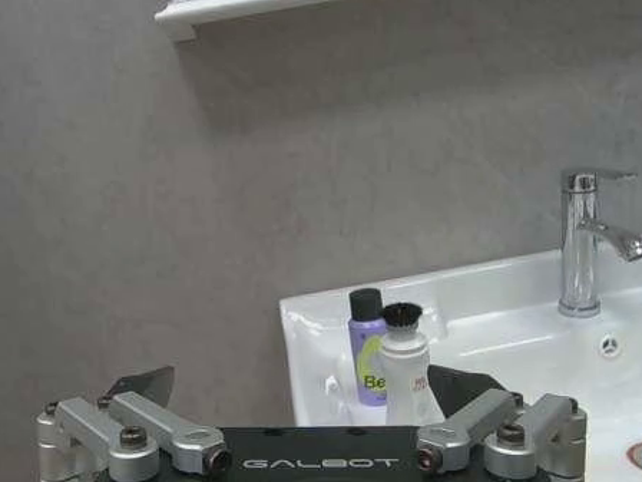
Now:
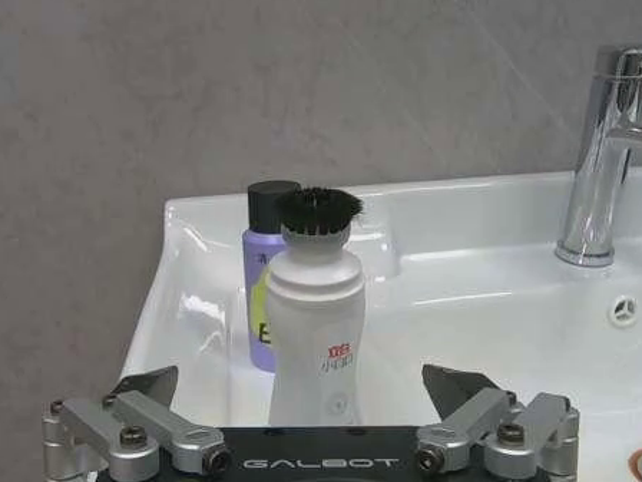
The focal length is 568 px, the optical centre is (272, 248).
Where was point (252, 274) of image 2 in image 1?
[357, 347]
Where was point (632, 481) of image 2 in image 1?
[630, 466]
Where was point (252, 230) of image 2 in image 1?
[354, 320]
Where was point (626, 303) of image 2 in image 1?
[610, 340]
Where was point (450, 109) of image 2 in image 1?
[468, 217]
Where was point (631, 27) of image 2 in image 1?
[587, 148]
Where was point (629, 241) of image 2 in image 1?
[611, 295]
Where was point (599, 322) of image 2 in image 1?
[593, 356]
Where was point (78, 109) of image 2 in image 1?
[216, 246]
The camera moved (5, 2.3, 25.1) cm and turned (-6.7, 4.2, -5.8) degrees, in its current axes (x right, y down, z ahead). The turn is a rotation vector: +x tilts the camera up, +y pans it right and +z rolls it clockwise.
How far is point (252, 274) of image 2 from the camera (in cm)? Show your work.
Match in image 1: (357, 347)
Lens distortion: small
Without the rotation = (357, 347) rotated by (6.7, -4.2, 5.8) degrees = (307, 285)
Shift in x = 307 − 252 = 55 px
Pixels from centre = 307 − 272 = 35 px
Depth = (focal length × move right − pixels from centre × move ahead) / shift = (568 × 5 − 35 × 25.1) / 55 = (2840 − 878.5) / 55 = 1961.5 / 55 = 35.7 cm
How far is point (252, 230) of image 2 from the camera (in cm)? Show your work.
Match in image 1: (354, 320)
Lens distortion: small
Without the rotation = (354, 320) rotated by (6.7, -4.2, 5.8) degrees = (307, 259)
Shift in x = 307 − 252 = 55 px
Pixels from centre = 307 − 272 = 35 px
Depth = (focal length × move right − pixels from centre × move ahead) / shift = (568 × 5 − 35 × 25.1) / 55 = (2840 − 878.5) / 55 = 1961.5 / 55 = 35.7 cm
